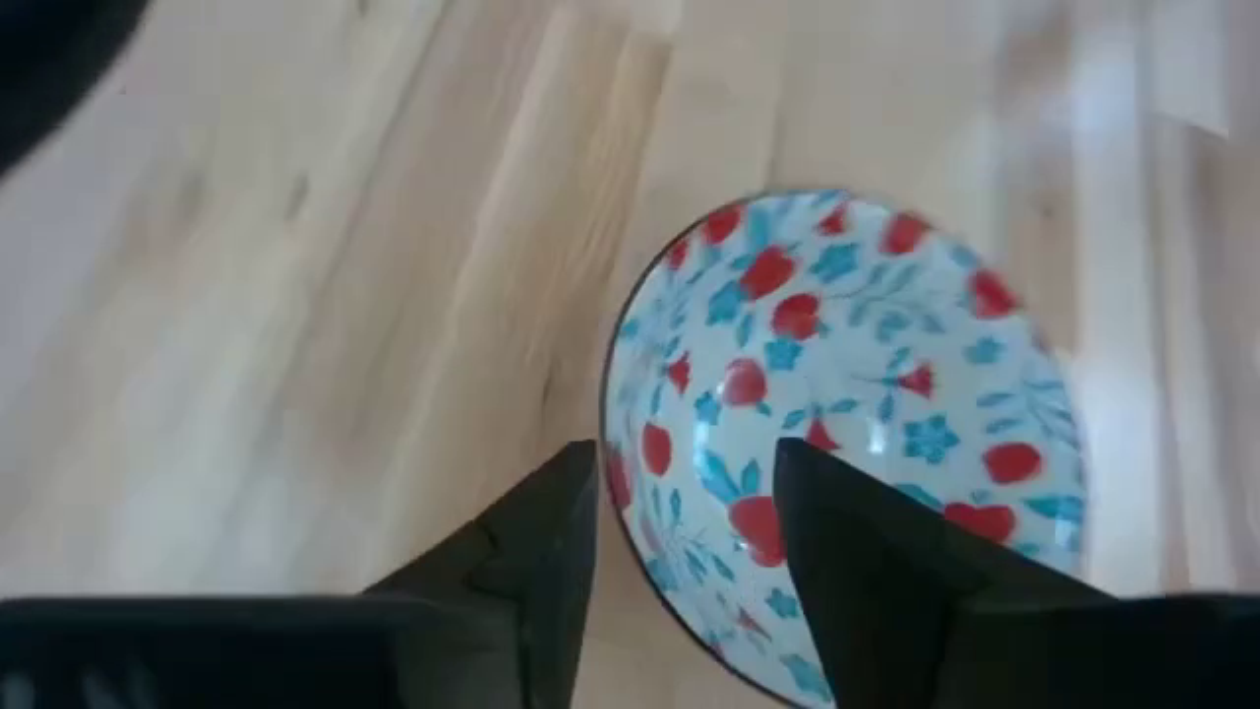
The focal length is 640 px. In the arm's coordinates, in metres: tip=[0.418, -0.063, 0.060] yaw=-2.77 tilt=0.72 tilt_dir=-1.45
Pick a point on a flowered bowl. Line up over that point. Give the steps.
Flowered bowl: pixel (823, 327)
Going straight down, the gripper lands at: (650, 497)
Error right in the image ~ 0.058 m
Error up in the image ~ 0.053 m
Image right, in the arm's axes = (cos(yaw), sin(yaw)) = (cos(-2.77), sin(-2.77)) = (-0.932, -0.363)
Image up, in the arm's axes = (-sin(yaw), cos(yaw)) = (0.363, -0.932)
Move = error right * image right + error up * image up = 0.058 * (-0.932, -0.363) + 0.053 * (0.363, -0.932) = (-0.035, -0.070) m
Target = tip + move = (0.418, -0.063) + (-0.035, -0.070) = (0.383, -0.133) m
Distance to move = sqrt((-0.035)**2 + (-0.070)**2) = 0.078 m
Lined up before the move (within 0.02 m)? 0.078 >= 0.02, so no
